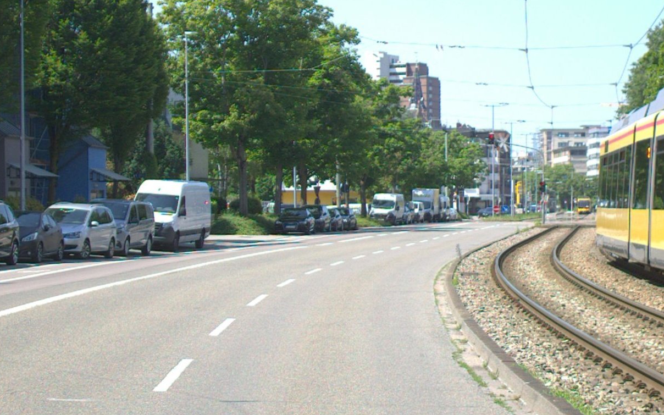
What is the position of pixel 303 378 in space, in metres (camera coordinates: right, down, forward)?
(-0.24, 1.46, 16.17)

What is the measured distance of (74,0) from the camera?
238 feet

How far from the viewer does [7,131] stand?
226 ft

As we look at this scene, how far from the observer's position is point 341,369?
56.2 feet

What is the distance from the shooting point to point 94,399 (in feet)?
46.8

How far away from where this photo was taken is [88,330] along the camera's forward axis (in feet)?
69.9

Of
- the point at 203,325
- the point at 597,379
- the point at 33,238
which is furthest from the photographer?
the point at 33,238

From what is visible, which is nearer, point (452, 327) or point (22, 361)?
point (22, 361)

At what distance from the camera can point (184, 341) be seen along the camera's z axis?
19.8 m

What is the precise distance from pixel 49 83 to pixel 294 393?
52483 mm

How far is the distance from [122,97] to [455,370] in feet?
188

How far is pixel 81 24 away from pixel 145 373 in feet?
187

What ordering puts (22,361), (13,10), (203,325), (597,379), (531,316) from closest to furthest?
(597,379), (22,361), (203,325), (531,316), (13,10)

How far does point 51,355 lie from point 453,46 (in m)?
36.2

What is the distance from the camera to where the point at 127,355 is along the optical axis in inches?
715

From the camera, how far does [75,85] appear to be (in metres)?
72.8

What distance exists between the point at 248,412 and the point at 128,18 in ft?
198

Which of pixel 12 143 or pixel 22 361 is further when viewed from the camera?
pixel 12 143

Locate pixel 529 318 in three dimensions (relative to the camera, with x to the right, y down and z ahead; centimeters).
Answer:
(256, 143, 2451)

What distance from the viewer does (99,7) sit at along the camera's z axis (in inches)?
2863

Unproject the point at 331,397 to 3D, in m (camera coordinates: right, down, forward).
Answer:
(0.00, 1.49, 14.77)

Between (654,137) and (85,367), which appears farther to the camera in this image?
(654,137)

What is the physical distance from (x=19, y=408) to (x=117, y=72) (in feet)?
206
